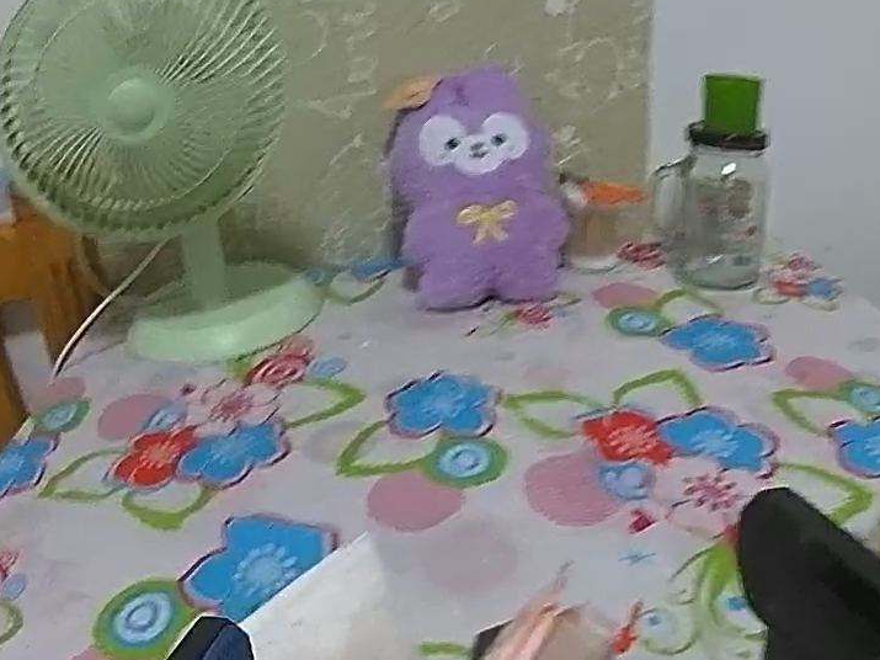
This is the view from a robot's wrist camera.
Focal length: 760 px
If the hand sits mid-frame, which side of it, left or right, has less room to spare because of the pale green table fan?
Left
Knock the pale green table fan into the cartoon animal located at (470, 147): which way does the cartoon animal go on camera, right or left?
Right
